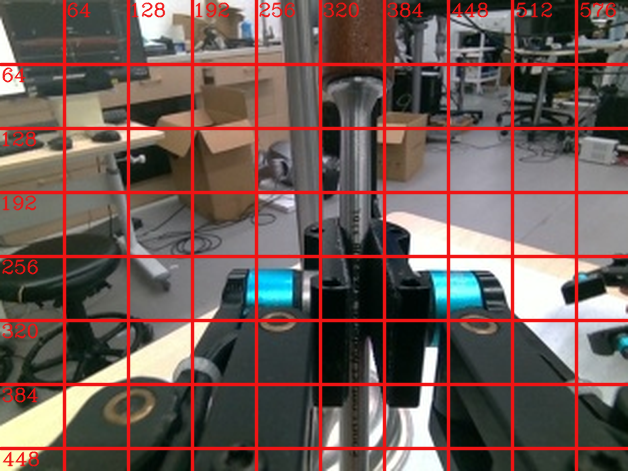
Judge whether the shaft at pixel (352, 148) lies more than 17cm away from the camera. No.
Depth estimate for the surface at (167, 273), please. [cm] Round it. 171cm.
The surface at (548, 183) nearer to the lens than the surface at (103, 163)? No.
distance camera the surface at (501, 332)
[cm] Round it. 7cm.
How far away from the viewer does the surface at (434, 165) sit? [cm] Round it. 299cm.
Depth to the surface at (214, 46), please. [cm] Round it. 285cm.
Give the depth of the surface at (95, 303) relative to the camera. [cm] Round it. 165cm.
